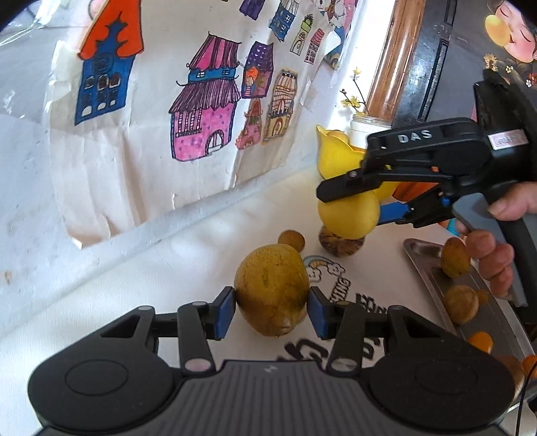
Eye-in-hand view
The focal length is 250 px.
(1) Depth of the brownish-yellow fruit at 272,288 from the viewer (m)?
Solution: About 0.127 metres from the camera.
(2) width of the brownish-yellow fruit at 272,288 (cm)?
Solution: About 4.1 centimetres across.
